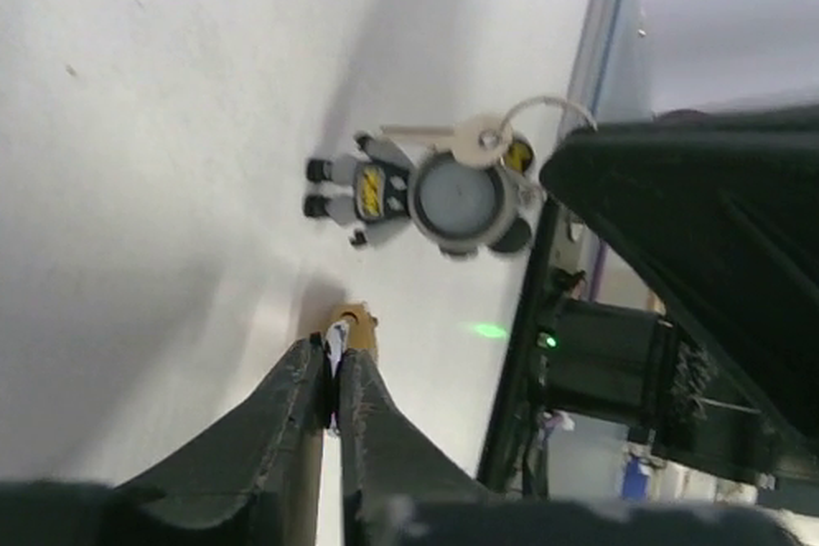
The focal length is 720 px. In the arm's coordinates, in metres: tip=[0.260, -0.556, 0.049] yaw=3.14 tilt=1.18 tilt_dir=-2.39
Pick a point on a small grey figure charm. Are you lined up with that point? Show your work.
Small grey figure charm: at (388, 188)
Where the gripper would land if lowered vertically: (225, 338)
Gap right in the image ≈ 0.037 m
Gap up in the image ≈ 0.032 m
Image right, in the arm's axes = (cos(yaw), sin(yaw)) = (cos(3.14), sin(3.14)) = (-1.000, 0.002)
Image up, in the arm's axes = (-sin(yaw), cos(yaw)) = (-0.002, -1.000)
Move = gap right × image right + gap up × image up = 0.037 × (-1.000, 0.002) + 0.032 × (-0.002, -1.000) = (-0.037, -0.032) m
New position = tip + move = (0.260, -0.556) + (-0.037, -0.032) = (0.223, -0.588) m
Length of the move = √((-0.037)² + (-0.032)²) = 0.049 m
Lined up (within 0.02 m)? 0.049 ≥ 0.02, so no
